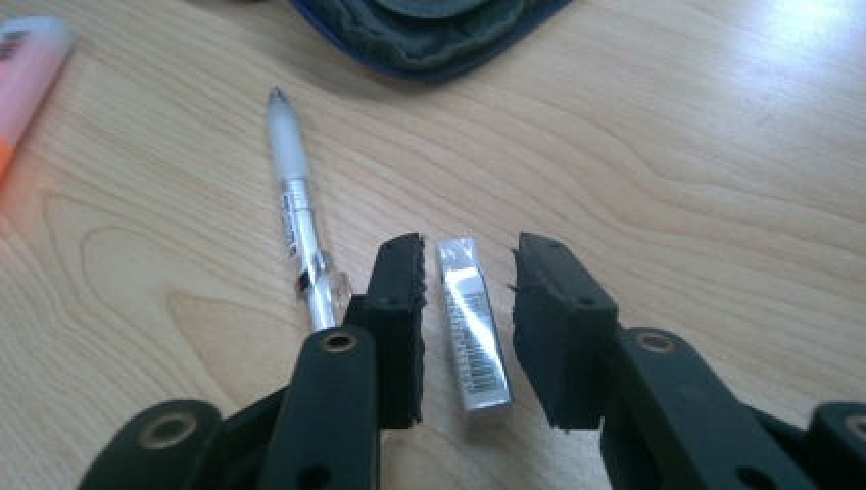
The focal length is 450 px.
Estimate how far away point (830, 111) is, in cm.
16.2
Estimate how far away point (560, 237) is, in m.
0.136
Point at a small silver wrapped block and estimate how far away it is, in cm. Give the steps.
Position in the image: (472, 327)
Edge pixels: (449, 239), (491, 414)
Size in the image = sqrt((491 - 449)^2 + (414 - 239)^2) = 180 px
True size: about 3.9 cm
Depth = focal length * true size / size in the image = 450 * 3.9 / 180 = 9.8 cm
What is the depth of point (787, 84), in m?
0.171
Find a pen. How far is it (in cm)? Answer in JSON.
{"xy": [301, 225], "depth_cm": 13.0}
